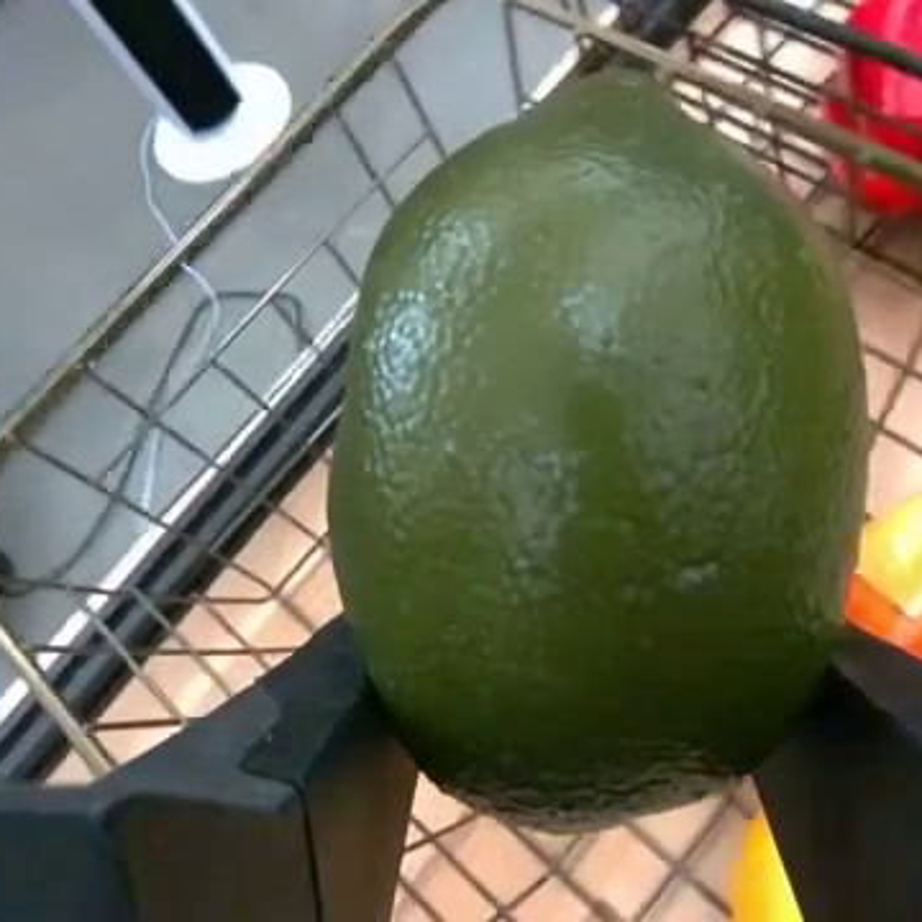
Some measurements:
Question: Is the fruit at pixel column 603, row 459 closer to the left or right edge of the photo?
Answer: right

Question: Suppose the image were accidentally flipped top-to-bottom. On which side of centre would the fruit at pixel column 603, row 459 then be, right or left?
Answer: right

